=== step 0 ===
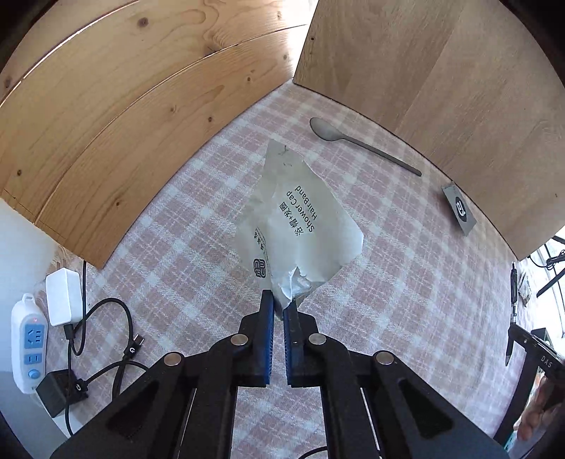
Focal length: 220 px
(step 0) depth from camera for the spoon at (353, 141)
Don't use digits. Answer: Twenty-five centimetres
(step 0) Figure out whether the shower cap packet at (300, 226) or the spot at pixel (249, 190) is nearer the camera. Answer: The shower cap packet at (300, 226)
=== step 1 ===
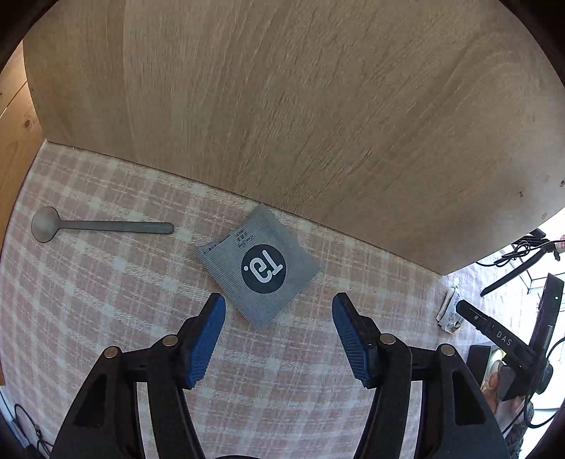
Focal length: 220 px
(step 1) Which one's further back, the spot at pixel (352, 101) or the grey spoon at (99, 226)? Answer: The grey spoon at (99, 226)
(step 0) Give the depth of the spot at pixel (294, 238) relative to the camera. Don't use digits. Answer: Eleven centimetres
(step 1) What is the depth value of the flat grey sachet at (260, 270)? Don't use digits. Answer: Sixteen centimetres
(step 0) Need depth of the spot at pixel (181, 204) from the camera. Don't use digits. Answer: Twenty centimetres
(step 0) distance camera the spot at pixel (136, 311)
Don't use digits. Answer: Sixteen centimetres
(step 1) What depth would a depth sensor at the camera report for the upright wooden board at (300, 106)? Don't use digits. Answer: Nine centimetres
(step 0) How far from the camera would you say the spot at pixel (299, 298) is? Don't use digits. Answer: Eleven centimetres
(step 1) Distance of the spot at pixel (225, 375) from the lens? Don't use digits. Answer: Thirteen centimetres
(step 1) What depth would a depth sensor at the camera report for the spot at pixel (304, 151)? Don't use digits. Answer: Eleven centimetres
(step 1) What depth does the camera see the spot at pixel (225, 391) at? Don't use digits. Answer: Thirteen centimetres
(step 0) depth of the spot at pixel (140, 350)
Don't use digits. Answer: Fifteen centimetres
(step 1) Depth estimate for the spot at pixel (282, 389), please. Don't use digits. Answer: Fourteen centimetres
